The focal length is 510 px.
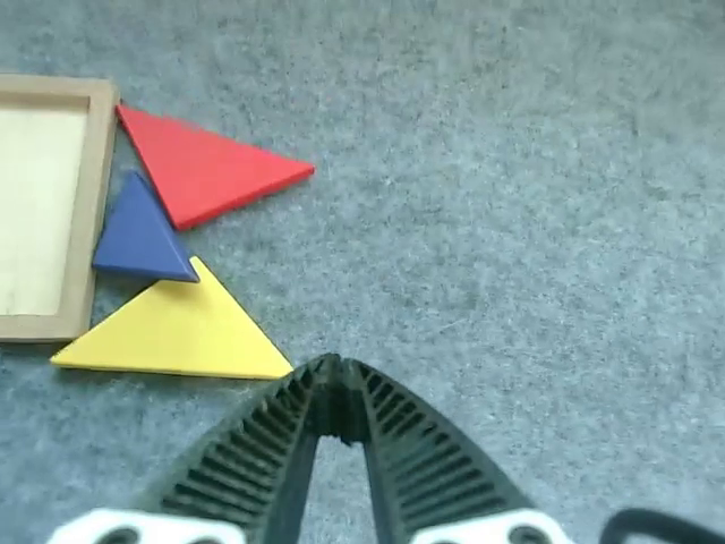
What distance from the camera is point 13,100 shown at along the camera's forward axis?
0.23m

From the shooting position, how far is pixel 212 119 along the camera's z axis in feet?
0.80

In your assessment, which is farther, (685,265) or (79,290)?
(685,265)

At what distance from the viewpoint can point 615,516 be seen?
211 mm

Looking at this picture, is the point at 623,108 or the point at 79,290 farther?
the point at 623,108

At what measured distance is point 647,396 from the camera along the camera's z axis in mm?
230

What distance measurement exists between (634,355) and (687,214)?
0.281ft

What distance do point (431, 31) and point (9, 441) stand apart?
0.27 m

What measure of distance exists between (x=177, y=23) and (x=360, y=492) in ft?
0.79

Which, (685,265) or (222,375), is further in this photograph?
(685,265)

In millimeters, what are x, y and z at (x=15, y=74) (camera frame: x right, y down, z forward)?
(-169, -93, 238)

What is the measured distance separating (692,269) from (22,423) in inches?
11.89

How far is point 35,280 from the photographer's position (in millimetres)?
202

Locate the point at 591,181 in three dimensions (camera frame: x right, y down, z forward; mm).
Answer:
(111, -47, 264)

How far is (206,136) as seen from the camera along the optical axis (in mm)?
236

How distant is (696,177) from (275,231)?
22.4 cm

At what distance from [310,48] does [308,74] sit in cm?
1.7

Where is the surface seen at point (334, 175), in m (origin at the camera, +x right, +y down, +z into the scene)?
(-0.020, -0.047, 0.245)

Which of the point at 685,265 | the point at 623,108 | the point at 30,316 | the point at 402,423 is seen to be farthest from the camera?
the point at 623,108

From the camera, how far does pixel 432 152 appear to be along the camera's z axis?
0.841 feet

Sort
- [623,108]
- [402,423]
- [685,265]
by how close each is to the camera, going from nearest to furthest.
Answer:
[402,423], [685,265], [623,108]

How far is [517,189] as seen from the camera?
25.6cm

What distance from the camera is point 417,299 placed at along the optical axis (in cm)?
22.9
